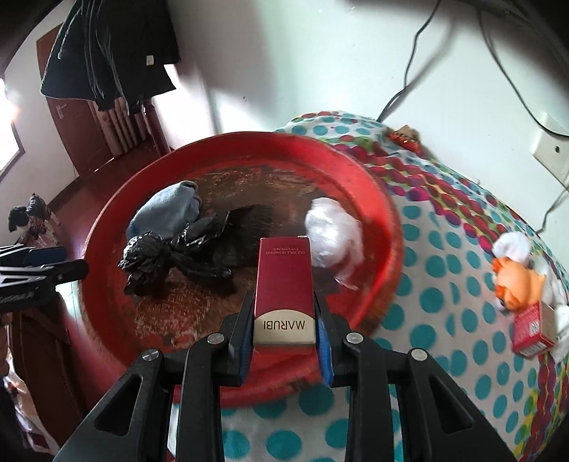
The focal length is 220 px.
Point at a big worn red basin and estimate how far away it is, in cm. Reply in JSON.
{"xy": [106, 227], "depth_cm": 20.3}
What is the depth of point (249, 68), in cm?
48.8
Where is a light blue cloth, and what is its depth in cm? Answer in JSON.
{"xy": [167, 210], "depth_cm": 20.0}
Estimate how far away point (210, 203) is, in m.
0.250
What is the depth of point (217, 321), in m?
0.159
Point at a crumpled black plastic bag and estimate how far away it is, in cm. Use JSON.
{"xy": [170, 252], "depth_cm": 15.9}
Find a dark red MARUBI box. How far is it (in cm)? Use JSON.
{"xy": [284, 284], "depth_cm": 10.6}
